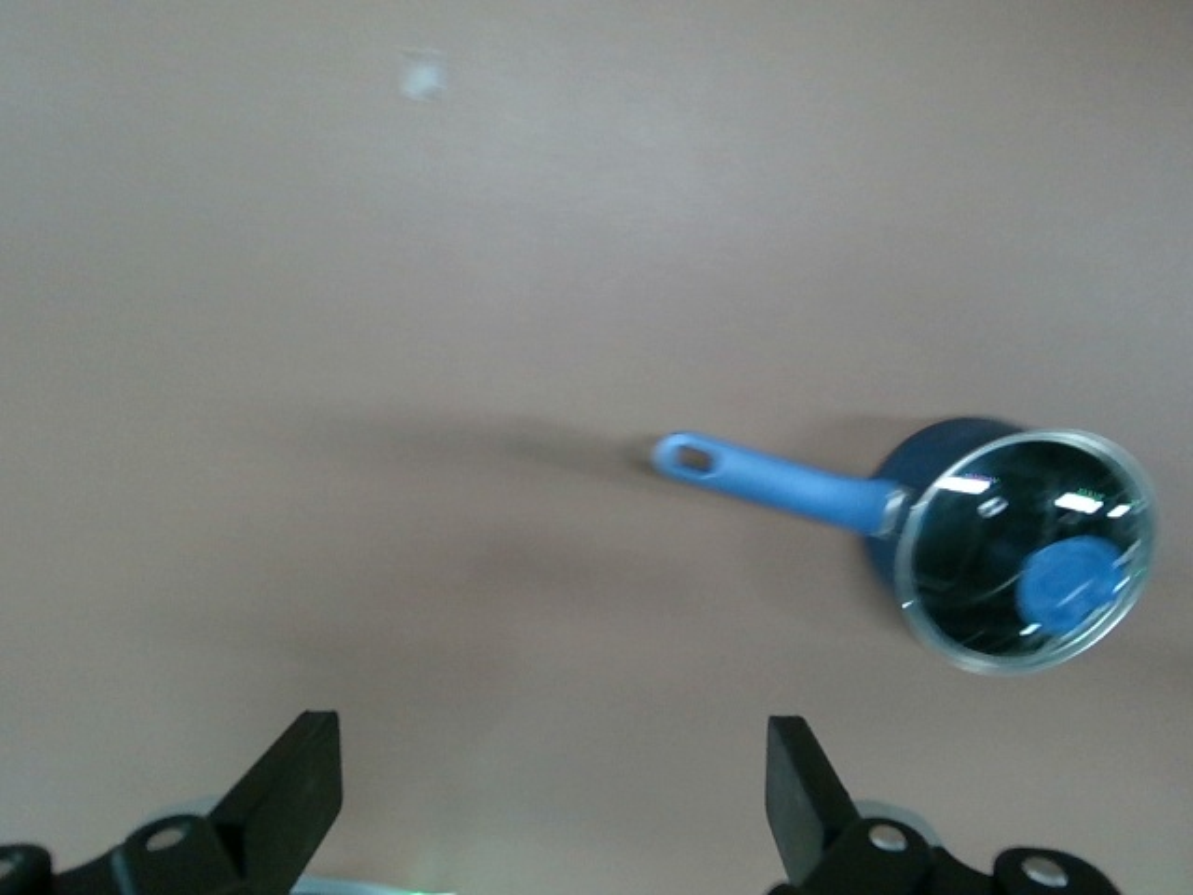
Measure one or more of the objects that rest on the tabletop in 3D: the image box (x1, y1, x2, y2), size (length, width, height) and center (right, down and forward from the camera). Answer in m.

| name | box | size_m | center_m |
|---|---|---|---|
| blue saucepan | [652, 418, 1154, 673] | [0.325, 0.169, 0.132] | [0.213, 0.022, 0.475] |

